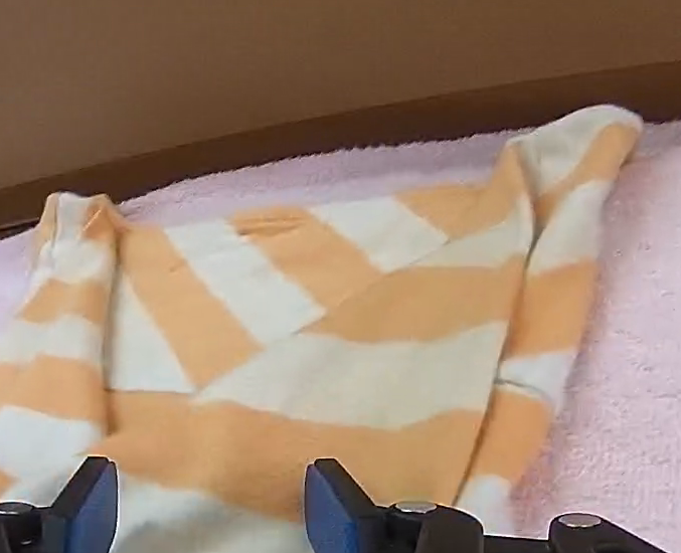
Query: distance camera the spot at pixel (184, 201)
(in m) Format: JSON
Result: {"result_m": 0.329}
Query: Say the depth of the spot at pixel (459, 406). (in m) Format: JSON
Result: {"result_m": 0.163}
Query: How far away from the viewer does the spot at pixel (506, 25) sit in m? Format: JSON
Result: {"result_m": 0.277}
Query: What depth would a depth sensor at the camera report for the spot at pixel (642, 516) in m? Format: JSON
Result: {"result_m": 0.138}
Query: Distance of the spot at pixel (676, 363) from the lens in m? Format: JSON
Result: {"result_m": 0.166}
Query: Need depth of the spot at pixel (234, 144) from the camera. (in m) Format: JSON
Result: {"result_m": 0.357}
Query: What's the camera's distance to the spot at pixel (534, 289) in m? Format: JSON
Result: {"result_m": 0.185}
